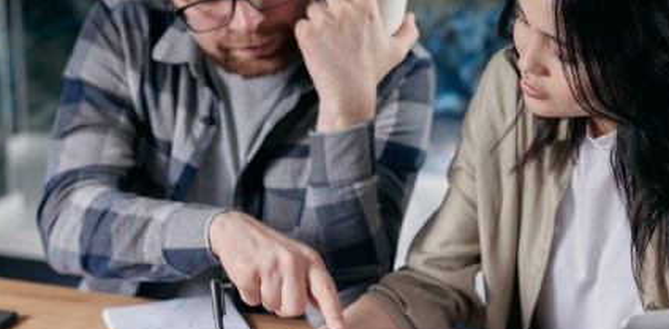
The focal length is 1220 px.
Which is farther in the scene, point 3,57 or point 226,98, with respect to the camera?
point 3,57

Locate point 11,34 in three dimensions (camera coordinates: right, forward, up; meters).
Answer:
(-0.89, 3.43, 0.36)

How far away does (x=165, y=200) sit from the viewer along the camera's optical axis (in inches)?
74.6

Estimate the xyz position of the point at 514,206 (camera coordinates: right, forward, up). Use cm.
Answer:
(24, 165, -6)

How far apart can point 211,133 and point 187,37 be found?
152mm

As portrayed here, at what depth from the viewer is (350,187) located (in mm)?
1772

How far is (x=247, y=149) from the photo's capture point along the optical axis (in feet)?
6.24

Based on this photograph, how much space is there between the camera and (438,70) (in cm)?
312

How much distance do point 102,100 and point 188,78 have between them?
0.45 ft

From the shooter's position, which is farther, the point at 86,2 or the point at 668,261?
the point at 86,2

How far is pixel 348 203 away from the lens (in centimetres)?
178

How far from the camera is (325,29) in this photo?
5.83 ft

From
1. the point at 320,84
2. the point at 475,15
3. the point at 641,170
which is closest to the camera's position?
the point at 641,170

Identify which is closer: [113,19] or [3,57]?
[113,19]

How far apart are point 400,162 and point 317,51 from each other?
0.23 meters

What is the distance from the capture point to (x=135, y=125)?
6.37 ft

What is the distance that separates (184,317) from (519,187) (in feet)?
1.58

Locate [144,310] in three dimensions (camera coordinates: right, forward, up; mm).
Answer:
(-255, 1656, -197)

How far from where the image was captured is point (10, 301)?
5.60 feet

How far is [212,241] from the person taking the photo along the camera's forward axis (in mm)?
1626

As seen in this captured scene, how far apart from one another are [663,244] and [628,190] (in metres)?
0.08

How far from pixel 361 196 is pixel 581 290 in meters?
0.35

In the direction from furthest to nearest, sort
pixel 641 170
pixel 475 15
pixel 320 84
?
pixel 475 15 → pixel 320 84 → pixel 641 170
